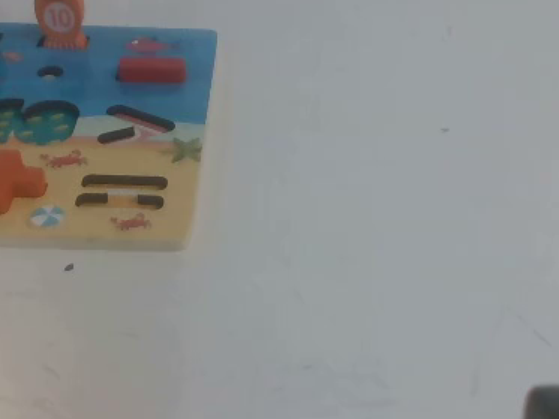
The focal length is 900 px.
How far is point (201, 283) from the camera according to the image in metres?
0.331

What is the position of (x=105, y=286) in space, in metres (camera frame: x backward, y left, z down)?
(-0.329, 0.064, 0.028)

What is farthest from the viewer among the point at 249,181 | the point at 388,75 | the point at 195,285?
the point at 388,75

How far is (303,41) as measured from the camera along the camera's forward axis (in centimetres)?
48.3

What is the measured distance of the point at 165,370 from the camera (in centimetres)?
29.7

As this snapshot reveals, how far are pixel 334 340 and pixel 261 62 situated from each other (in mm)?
197

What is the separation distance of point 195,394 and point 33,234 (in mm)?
104

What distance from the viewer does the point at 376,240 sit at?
35.4 cm

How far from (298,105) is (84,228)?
0.130 m

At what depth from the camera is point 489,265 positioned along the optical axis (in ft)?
1.125

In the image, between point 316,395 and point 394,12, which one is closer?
point 316,395

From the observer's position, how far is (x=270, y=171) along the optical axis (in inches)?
15.31

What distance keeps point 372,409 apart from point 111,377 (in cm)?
8.6

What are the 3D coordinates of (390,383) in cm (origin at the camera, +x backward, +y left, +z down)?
(-29.5, -3.6, 5.7)

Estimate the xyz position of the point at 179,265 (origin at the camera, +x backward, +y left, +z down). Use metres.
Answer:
(-0.340, 0.038, 0.021)

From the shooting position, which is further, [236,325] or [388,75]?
[388,75]

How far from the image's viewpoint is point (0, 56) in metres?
0.453

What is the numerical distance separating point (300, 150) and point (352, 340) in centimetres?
11.8

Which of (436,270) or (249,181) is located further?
(249,181)

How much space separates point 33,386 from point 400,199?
16.7 cm

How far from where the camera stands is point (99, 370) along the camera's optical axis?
0.296 m

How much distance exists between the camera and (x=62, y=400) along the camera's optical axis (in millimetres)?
285

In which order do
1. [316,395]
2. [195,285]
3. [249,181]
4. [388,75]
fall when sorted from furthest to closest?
[388,75] > [249,181] > [195,285] > [316,395]
